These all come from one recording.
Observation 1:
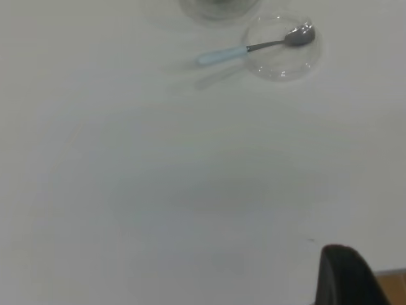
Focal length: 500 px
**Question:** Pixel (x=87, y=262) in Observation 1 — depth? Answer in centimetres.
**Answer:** 47.0

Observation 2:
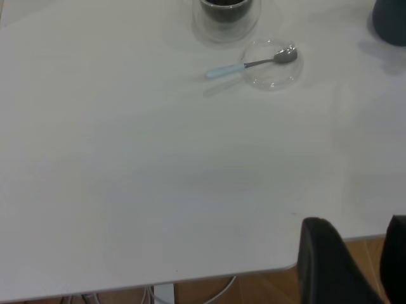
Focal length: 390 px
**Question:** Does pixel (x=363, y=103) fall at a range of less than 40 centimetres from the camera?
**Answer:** No

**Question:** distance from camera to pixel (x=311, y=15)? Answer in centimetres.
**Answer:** 59.1

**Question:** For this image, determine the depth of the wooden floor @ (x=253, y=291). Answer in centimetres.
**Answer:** 124.6

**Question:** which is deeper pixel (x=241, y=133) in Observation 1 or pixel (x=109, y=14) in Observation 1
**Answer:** pixel (x=109, y=14) in Observation 1

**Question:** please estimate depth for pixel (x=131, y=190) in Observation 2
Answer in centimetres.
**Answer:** 49.4

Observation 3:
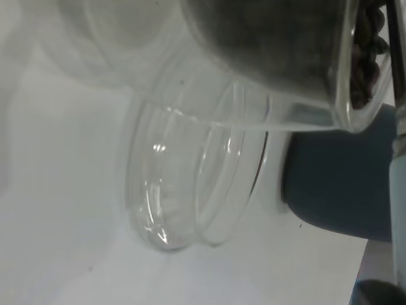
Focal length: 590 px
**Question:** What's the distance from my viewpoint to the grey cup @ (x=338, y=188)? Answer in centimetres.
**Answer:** 37.4

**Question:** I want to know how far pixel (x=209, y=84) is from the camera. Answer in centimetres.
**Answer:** 26.1

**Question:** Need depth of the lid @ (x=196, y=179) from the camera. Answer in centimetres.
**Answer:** 27.3

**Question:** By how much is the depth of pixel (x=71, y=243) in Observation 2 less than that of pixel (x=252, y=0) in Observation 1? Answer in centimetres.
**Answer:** 11.6

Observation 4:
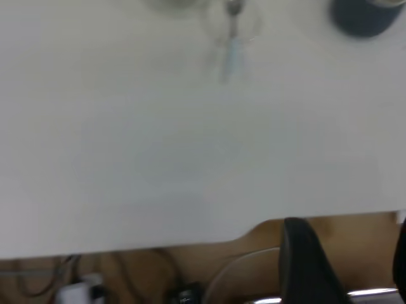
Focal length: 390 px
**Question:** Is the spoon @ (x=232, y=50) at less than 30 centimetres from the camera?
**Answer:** No

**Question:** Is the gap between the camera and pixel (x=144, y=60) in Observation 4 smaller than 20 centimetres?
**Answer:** No

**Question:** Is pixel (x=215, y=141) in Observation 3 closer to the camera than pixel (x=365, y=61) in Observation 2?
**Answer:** Yes

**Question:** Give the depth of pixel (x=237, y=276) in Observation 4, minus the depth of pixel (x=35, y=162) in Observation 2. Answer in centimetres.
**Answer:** 61.2

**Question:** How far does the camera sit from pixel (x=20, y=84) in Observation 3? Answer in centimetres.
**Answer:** 16.0

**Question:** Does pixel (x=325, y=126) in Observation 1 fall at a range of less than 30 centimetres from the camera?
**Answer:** No

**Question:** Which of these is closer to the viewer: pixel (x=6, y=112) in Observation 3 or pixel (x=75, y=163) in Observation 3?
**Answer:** pixel (x=6, y=112) in Observation 3

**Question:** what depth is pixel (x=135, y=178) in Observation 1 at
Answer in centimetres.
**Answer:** 50.6

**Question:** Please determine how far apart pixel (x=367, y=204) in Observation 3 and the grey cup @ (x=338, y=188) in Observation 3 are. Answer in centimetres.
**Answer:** 1.9

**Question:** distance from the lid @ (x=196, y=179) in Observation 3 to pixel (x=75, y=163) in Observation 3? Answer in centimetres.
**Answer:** 9.2

